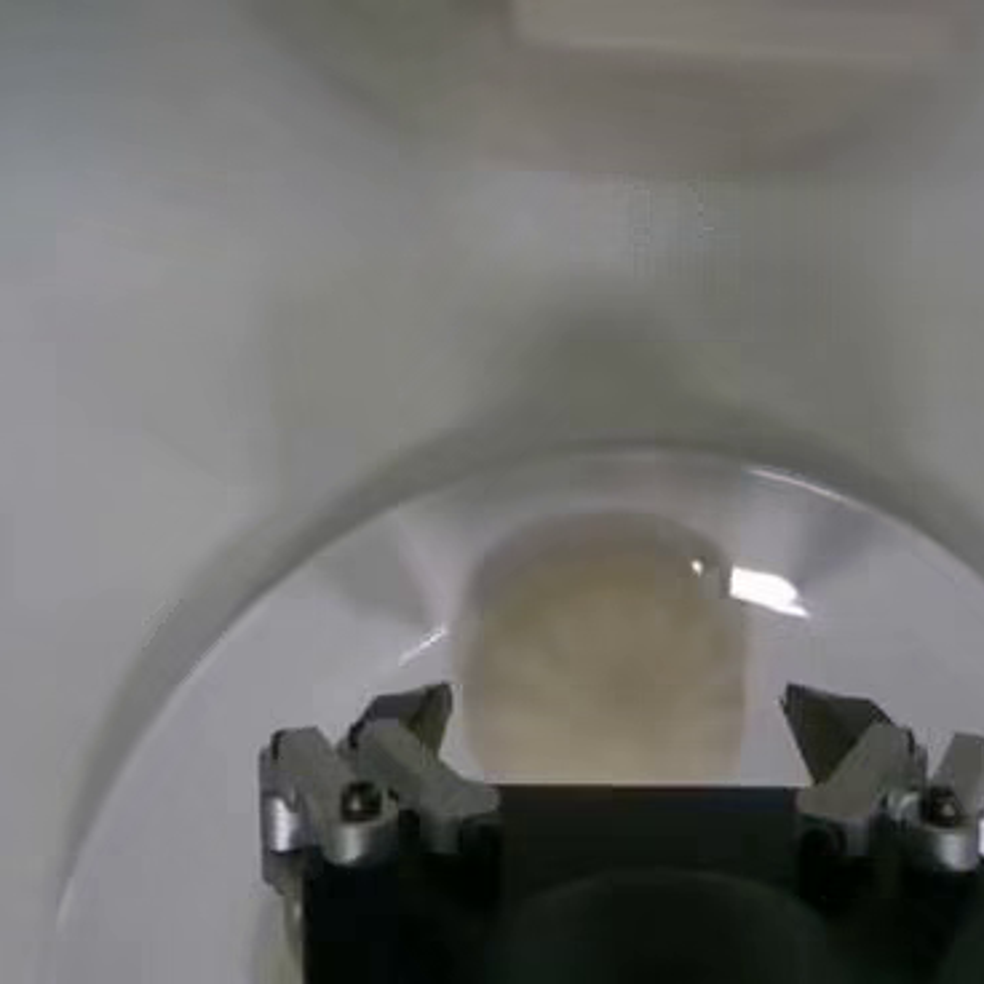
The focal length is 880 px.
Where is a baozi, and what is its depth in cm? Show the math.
Location: (597, 651)
Edges: (453, 647), (747, 647)
Apparent span = 747 - 453 = 294 px
Real span ≈ 8.7 cm
Depth = focal length · real span / apparent span = 880 · 8.7 / 294 = 26.0 cm
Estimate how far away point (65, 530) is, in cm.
25.1
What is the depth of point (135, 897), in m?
0.236
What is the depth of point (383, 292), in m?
0.266
